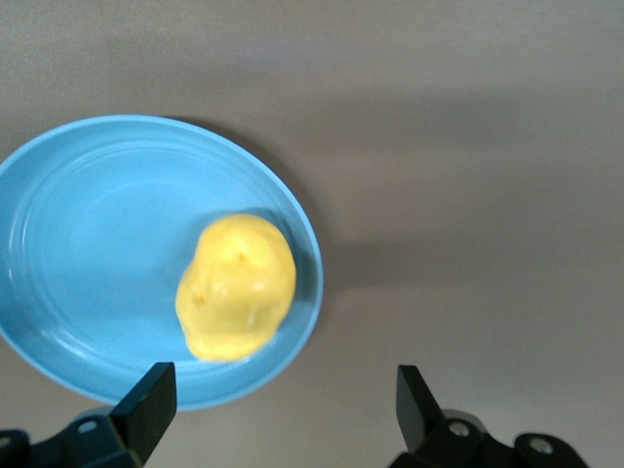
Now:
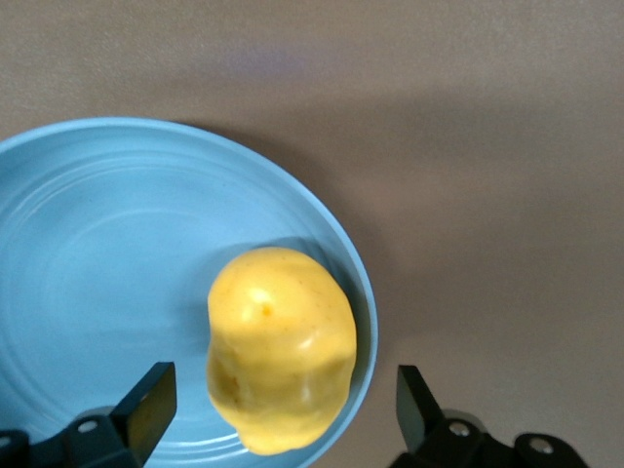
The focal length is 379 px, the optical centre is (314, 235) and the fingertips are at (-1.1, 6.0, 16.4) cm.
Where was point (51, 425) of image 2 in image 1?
[62, 332]
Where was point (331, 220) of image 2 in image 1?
[293, 200]
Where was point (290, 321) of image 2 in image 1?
[256, 269]
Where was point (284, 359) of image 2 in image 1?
[243, 293]
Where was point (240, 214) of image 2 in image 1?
[225, 187]
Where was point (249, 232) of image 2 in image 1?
[230, 201]
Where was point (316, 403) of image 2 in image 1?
[253, 327]
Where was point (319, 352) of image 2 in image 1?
[269, 292]
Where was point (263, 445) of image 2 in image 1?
[205, 350]
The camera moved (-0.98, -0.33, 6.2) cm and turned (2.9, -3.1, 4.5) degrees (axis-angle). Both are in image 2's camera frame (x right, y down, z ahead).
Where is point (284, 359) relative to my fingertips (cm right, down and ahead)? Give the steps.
In image 1: (243, 293)
Lens distortion: small
With the camera's turn undone = (243, 293) rotated by (-2.9, 3.1, -4.5) degrees = (269, 317)
Parallax in y = 317 - 359 = -42 px
Pixels from centre = 317 - 235 = 82 px
Depth = (focal length * move down - pixels from centre * move ahead) / parallax = (379 * (-0.33) - 82 * 6.2) / (-42) = (-125.07 - 508.4) / (-42) = -633.47 / (-42) = 15.1 cm
Right of the camera = (x - centre x) * depth / focal length = (284 - 314) * 15.1 / 379 = -1.2 cm
Down from the camera = (y - centre y) * depth / focal length = (359 - 235) * 15.1 / 379 = 4.9 cm
Offset = (right, down, depth) - fingertips = (-1.2, 4.9, 15.1) - (-1.1, 6.0, 16.4) = (-0.1, -1.1, -1.3) cm
Between the fingers? maybe
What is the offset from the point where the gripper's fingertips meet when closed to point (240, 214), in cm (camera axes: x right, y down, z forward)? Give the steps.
In image 1: (225, 187)
Lens distortion: small
With the camera's turn undone = (225, 187) rotated by (-2.9, 3.1, -4.5) degrees = (244, 213)
Parallax in x = 244 - 240 = 4 px, too small to triangulate
Depth by eye ~ 16.9 cm
Right of the camera = (x - centre x) * depth / focal length = (240 - 314) * 16.9 / 379 = -3.3 cm
Down from the camera = (y - centre y) * depth / focal length = (214 - 235) * 16.9 / 379 = -0.9 cm
Offset = (right, down, depth) - fingertips = (-3.3, -0.9, 16.9) - (-1.1, 6.0, 16.4) = (-2.2, -6.9, 0.5) cm
Between the fingers? no
